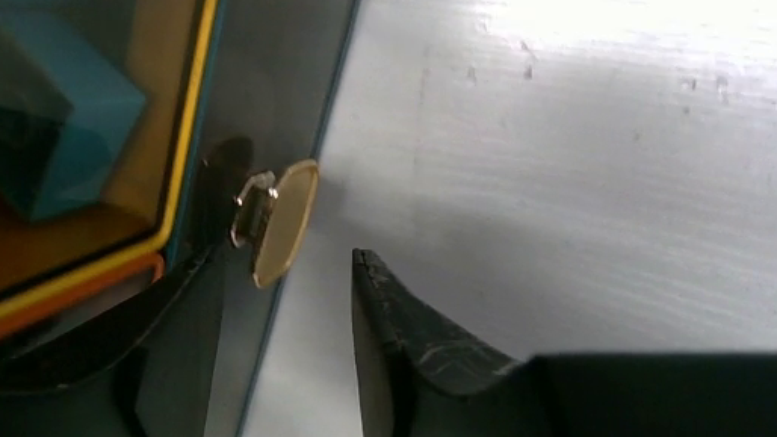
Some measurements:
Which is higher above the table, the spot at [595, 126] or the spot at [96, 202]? the spot at [96, 202]
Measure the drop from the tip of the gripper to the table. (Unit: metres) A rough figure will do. 0.07m
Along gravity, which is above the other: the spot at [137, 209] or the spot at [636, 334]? the spot at [137, 209]
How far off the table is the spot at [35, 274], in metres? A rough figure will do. 0.12m
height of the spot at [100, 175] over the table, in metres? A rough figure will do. 0.10m
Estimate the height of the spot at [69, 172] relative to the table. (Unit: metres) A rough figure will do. 0.10m
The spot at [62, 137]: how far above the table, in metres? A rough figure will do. 0.11m
